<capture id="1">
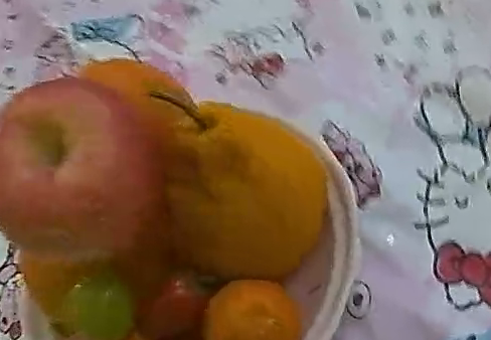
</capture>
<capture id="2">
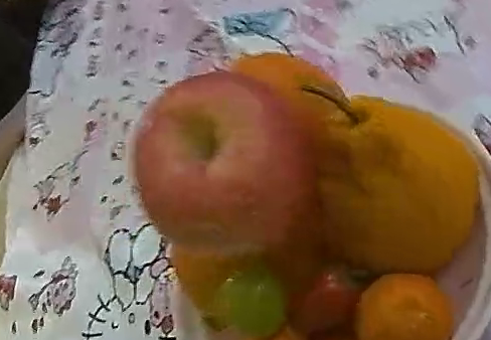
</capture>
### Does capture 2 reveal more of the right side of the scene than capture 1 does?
No.

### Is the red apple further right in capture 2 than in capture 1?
Yes.

